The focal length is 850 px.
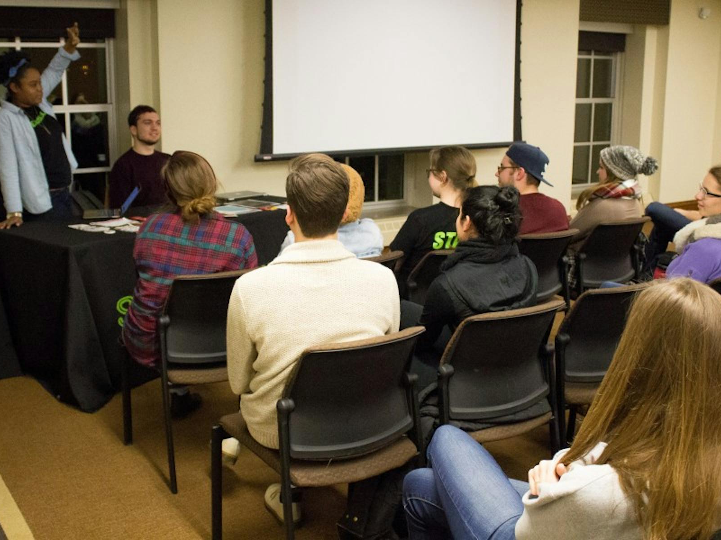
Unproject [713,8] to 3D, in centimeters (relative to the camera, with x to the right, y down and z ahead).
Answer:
(354, -263, 852)

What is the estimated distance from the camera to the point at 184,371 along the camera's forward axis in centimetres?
294

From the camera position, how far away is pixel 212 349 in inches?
117

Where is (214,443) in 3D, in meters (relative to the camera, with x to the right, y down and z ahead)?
(-0.42, 0.50, 2.42)

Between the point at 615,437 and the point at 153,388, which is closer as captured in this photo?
the point at 615,437

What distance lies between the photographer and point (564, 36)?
7310mm

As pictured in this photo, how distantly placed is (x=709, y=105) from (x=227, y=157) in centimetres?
555

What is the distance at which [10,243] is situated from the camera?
3.87 m

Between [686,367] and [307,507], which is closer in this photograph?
[686,367]

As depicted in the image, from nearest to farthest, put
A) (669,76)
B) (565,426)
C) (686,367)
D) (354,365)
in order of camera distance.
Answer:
1. (686,367)
2. (354,365)
3. (565,426)
4. (669,76)

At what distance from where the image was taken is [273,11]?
5.58 meters

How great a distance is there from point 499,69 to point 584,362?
15.0 feet

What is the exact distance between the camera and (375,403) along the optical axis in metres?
2.25

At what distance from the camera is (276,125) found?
227 inches

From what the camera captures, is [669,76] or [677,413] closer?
[677,413]

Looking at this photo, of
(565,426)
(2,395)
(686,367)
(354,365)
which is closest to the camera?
(686,367)

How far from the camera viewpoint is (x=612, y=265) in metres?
4.33

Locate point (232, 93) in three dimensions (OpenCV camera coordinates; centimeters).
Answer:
(-85, -117, 561)

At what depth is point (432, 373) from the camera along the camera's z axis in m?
2.69

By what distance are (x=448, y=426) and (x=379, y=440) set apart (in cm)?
42

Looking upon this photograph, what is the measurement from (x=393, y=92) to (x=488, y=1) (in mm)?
1199

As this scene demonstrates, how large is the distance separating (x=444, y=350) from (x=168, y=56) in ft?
11.3

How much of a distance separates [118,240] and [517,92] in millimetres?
4280
